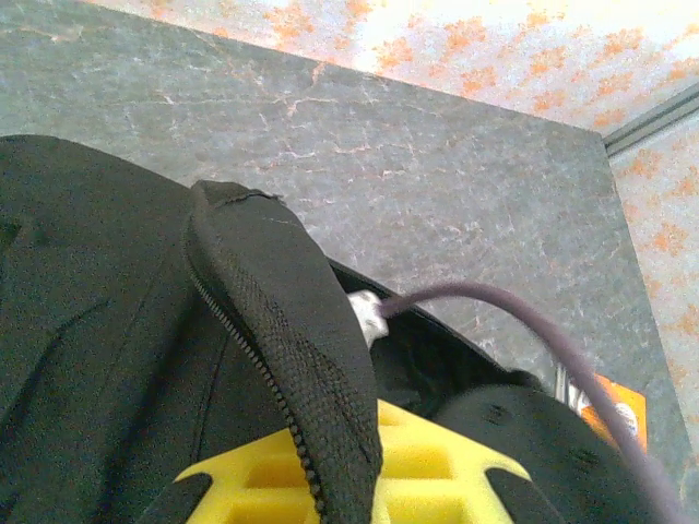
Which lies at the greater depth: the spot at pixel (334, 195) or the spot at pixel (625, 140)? the spot at pixel (625, 140)
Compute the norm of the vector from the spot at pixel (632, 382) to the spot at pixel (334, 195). Around 512 millimetres.
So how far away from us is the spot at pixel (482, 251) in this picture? Looks like 572 millimetres.
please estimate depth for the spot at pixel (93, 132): About 412 millimetres from the camera.
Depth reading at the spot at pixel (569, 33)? 551 millimetres.
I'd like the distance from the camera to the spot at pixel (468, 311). 532 millimetres from the camera.
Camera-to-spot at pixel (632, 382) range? Roughly 618 millimetres.
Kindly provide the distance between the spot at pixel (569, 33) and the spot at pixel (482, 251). approx 304 millimetres
